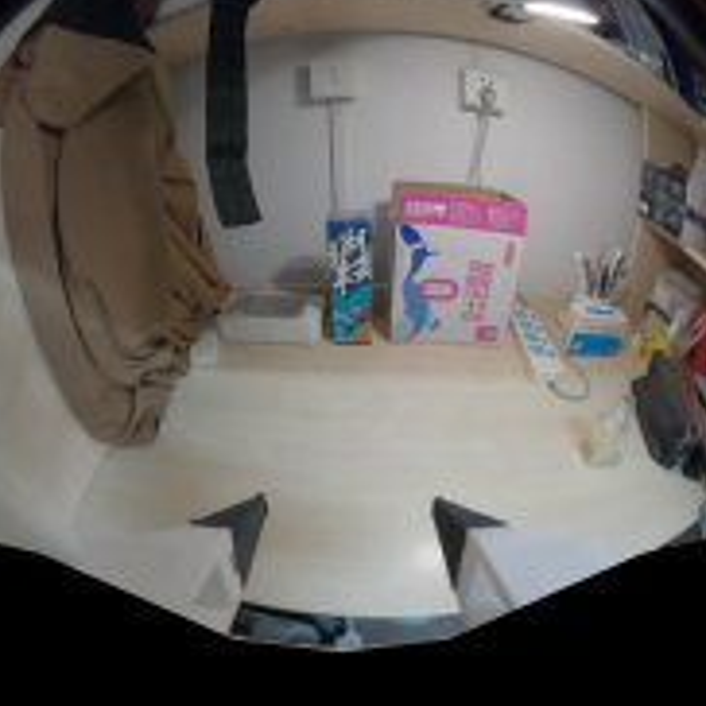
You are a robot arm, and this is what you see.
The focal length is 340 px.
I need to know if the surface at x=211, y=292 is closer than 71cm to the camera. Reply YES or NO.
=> YES.
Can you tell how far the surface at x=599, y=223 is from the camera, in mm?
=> 598mm.
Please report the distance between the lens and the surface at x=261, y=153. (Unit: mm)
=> 587mm.
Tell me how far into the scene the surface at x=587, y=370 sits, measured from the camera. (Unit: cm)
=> 55.3cm.
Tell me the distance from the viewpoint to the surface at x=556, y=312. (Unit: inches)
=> 27.0in.
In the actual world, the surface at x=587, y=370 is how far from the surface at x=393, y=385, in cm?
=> 40.0cm.
